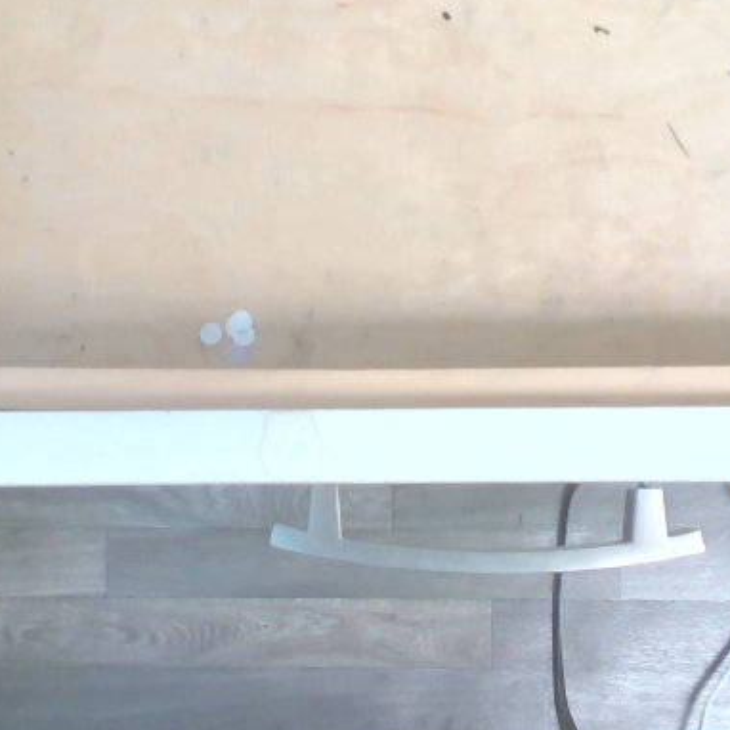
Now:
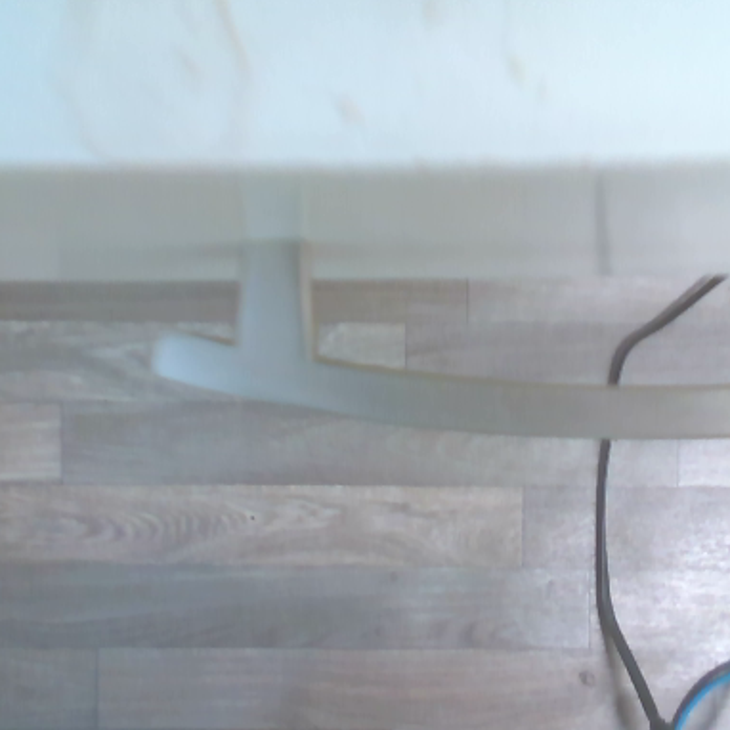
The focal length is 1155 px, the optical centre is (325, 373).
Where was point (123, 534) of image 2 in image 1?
[156, 640]
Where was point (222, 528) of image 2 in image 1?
[240, 635]
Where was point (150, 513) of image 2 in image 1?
[179, 622]
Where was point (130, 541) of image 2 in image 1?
[163, 647]
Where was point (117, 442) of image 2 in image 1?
[153, 562]
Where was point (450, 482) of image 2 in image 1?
[430, 596]
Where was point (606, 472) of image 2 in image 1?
[560, 588]
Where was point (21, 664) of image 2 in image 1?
out of view
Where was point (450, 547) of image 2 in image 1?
[431, 651]
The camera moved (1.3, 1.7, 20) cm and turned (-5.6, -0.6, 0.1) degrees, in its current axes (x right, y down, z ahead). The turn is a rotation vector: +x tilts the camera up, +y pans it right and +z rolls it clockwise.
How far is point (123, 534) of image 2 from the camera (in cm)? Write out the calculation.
Match in image 1: (156, 640)
Lens distortion: small
Corrected for the turn = (156, 640) rotated by (5.6, 0.6, -0.1) degrees = (172, 523)
Parallax in x = 172 − 123 = 49 px
Pixels from centre = 172 − 325 = -153 px
Depth = (focal length × move right − pixels from centre × move ahead) / parallax = (1155 × 1.3 − (-153) × 20) / 49 = (1501.5 − (-3060)) / 49 = 4561.5 / 49 = 93.1 cm
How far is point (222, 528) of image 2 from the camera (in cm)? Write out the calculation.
Match in image 1: (240, 635)
Lens distortion: small
Corrected for the turn = (240, 635) rotated by (5.6, 0.6, -0.1) degrees = (254, 519)
Parallax in x = 254 − 222 = 32 px
Pixels from centre = 254 − 325 = -71 px
Depth = (focal length × move right − pixels from centre × move ahead) / parallax = (1155 × 1.3 − (-71) × 20) / 32 = (1501.5 − (-1420)) / 32 = 2921.5 / 32 = 91.3 cm
